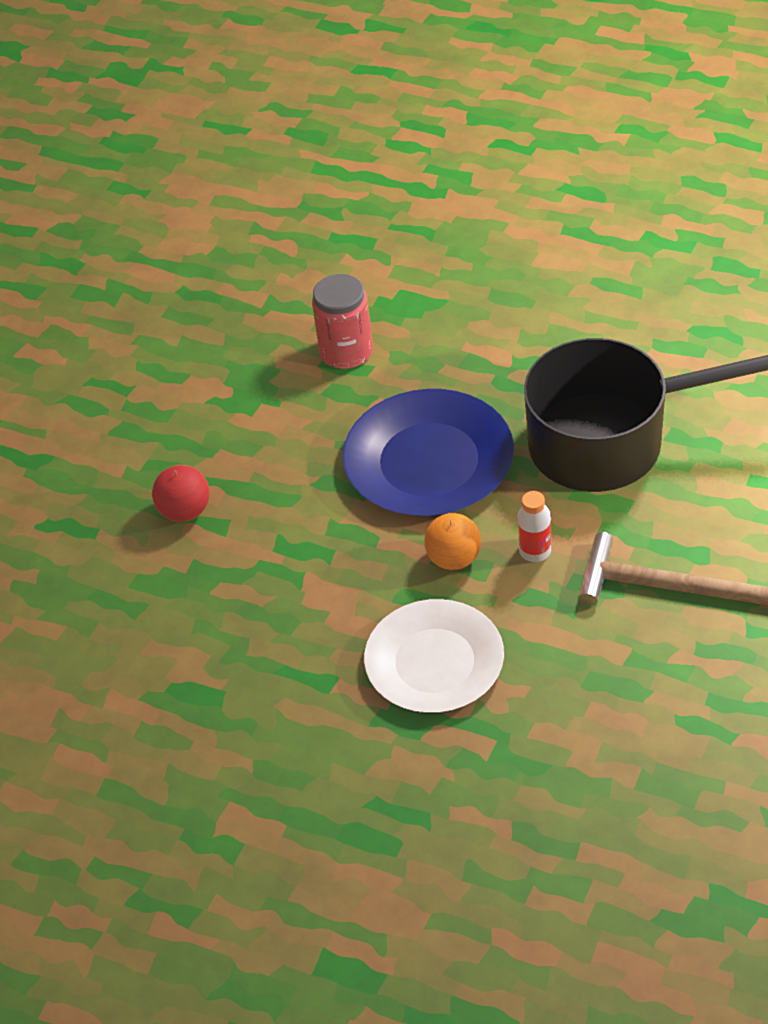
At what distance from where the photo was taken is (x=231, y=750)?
2.532 meters

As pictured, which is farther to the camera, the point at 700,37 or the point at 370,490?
the point at 700,37

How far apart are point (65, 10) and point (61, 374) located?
980 millimetres

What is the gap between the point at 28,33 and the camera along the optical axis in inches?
142.57

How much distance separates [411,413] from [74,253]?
2.282ft

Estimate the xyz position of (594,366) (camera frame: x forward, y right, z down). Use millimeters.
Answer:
(2849, 310, -214)

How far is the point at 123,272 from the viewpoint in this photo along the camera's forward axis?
10.373ft

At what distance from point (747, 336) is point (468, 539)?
610 mm

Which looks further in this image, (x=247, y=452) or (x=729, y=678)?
(x=247, y=452)

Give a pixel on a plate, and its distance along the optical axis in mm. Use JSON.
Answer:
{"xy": [434, 655], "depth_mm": 2600}

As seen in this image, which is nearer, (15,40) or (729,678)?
(729,678)

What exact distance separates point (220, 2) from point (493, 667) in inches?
64.68

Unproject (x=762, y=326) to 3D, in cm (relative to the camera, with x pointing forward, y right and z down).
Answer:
(296.0, 57.9, -28.4)

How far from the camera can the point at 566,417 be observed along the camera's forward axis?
2865 millimetres

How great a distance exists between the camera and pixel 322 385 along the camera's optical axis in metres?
2.955

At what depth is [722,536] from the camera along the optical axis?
2.698m

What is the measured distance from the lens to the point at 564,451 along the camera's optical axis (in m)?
2.721

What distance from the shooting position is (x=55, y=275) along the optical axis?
317.1cm
